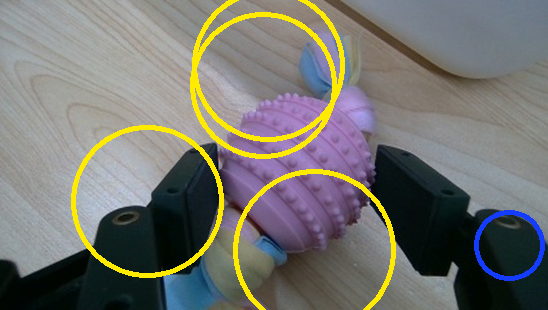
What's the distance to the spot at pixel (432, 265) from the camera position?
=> Approximately 7.3 centimetres
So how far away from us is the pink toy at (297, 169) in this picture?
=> Approximately 7.8 centimetres
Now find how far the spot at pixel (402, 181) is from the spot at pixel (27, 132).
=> Approximately 17.8 centimetres
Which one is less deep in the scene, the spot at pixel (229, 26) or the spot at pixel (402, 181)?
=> The spot at pixel (402, 181)
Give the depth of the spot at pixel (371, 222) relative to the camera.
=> Approximately 13.1 centimetres
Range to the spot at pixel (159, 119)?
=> Approximately 14.6 centimetres
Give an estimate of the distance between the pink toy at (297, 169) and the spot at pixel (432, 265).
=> Approximately 4.3 centimetres
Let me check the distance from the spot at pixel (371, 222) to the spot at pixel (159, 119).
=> Approximately 11.7 centimetres
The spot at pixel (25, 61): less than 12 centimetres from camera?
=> No
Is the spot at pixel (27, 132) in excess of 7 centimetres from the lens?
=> Yes
